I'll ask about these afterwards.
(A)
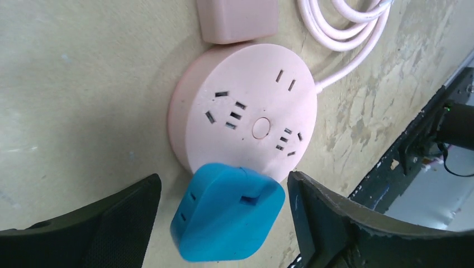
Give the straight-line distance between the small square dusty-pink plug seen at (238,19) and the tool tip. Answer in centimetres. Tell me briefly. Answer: The small square dusty-pink plug seen at (238,19) is 8.8 centimetres away.
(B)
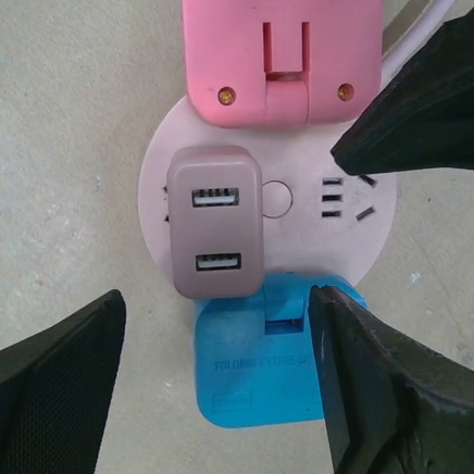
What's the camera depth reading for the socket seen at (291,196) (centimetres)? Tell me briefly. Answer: Around 17.6 centimetres.
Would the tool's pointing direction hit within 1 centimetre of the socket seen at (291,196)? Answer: No.
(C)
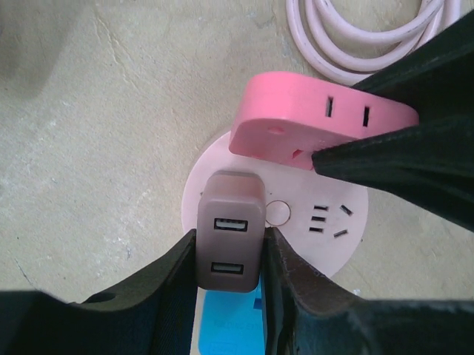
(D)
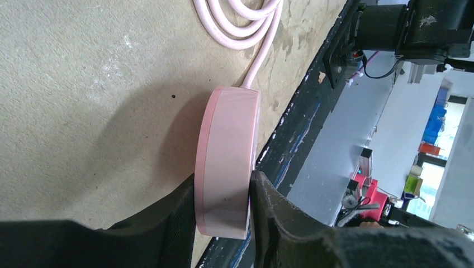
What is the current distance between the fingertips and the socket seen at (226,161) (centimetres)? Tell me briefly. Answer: roughly 3.2 centimetres
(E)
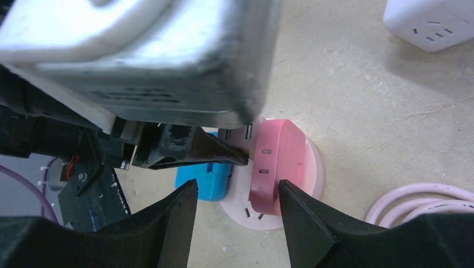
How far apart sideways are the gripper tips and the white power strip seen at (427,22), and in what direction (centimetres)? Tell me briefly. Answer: Approximately 13.1 centimetres right.
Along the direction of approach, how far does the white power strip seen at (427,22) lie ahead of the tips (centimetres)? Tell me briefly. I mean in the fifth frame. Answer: That'd be 8.9 centimetres.
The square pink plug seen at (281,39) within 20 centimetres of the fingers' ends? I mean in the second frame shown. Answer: Yes.
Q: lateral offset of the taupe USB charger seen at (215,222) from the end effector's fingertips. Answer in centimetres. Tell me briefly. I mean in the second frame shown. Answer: 0.1 centimetres left to line up with the taupe USB charger seen at (215,222).
